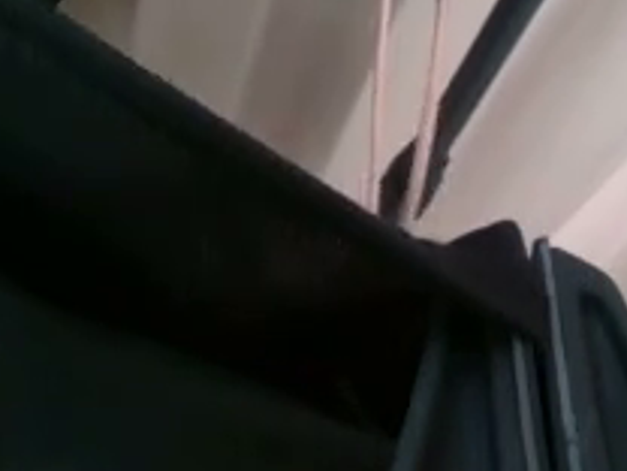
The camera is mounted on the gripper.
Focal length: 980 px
The point at (x=339, y=134) has a depth from the camera of 0.944 metres.
The point at (x=535, y=179) has a depth from the camera of 0.947 metres.
Judging by eye, the point at (x=489, y=140) is 0.976 metres from the camera.
The image puts the point at (x=538, y=49) at a depth of 0.875 metres.
A straight line from the point at (x=538, y=49) to the point at (x=342, y=155) would be 0.212 metres long.
Straight-line distance, the point at (x=535, y=179) to the point at (x=339, y=134): 0.195 metres.
As the crow flies, the point at (x=296, y=137) to the point at (x=489, y=140) is 0.194 metres.
